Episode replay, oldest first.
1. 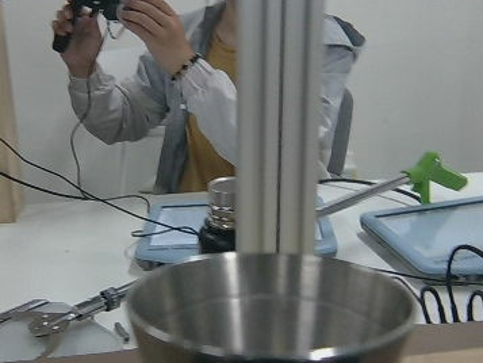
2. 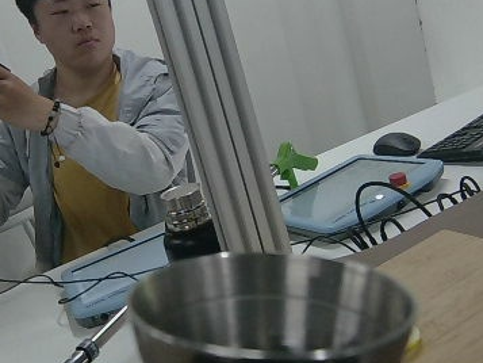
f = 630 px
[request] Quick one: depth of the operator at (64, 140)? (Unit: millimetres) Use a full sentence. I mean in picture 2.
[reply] The range from the camera to the operator at (64, 140) is 1125 mm.
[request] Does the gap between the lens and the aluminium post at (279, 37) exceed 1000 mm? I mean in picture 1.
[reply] No
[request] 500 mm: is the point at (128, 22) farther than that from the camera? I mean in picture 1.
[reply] Yes
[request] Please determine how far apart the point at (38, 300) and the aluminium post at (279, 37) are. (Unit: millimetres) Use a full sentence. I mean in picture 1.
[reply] Measured point to point, the point at (38, 300) and the aluminium post at (279, 37) are 555 mm apart.
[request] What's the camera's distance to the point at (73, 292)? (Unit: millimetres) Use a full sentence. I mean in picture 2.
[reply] The range from the camera to the point at (73, 292) is 1011 mm.
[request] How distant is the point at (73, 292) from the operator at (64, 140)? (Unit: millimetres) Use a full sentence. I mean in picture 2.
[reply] Taking depth into account, the operator at (64, 140) and the point at (73, 292) are 284 mm apart.
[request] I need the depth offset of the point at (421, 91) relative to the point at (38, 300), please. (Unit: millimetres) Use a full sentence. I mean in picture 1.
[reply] The point at (421, 91) sits deeper in the scene than the point at (38, 300), by 1767 mm.
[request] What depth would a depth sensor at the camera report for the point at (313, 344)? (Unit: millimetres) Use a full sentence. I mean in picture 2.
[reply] The distance between the camera and the point at (313, 344) comes out to 119 mm.
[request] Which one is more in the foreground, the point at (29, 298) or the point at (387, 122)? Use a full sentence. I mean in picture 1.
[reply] Measured from the camera, the closer of the point at (29, 298) and the point at (387, 122) is the point at (29, 298).
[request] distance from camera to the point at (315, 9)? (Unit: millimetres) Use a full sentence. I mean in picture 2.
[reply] From the lens, the point at (315, 9) is about 2587 mm away.
